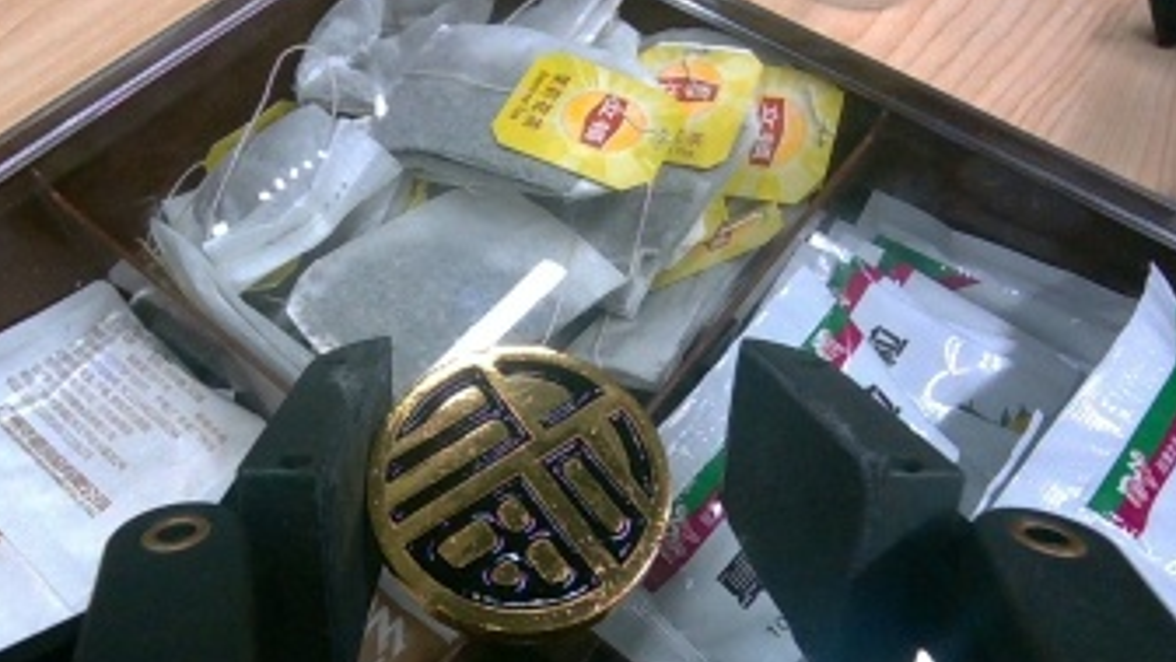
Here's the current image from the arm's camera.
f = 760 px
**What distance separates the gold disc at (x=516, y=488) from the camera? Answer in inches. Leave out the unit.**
2.9

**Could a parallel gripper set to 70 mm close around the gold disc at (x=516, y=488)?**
yes

